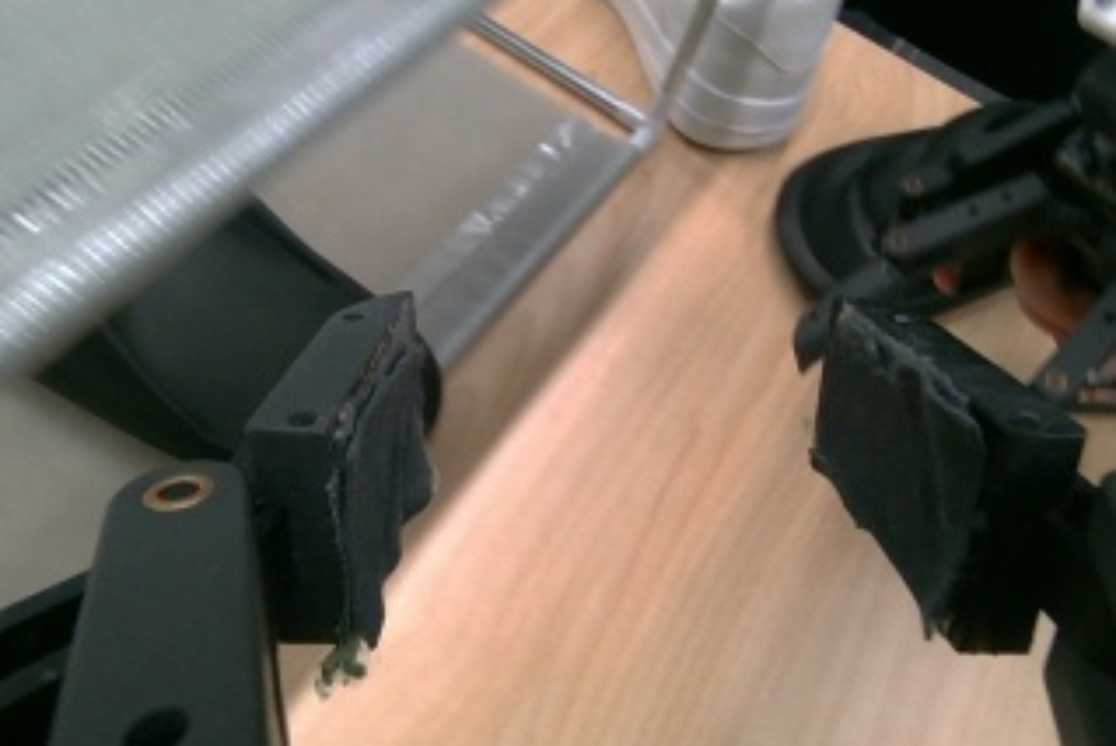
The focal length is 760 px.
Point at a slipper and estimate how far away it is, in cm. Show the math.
Pixel: (204, 330)
Edge pixels: (123, 430), (292, 234)
Apparent size = √((292 − 123)² + (430 − 234)²) = 259 px
Physical size ≈ 9.8 cm
Distance = focal length × physical size ÷ apparent size = 760 × 9.8 ÷ 259 = 28.8 cm
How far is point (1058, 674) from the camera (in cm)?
7.1
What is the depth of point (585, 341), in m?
0.359
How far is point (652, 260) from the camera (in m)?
0.389
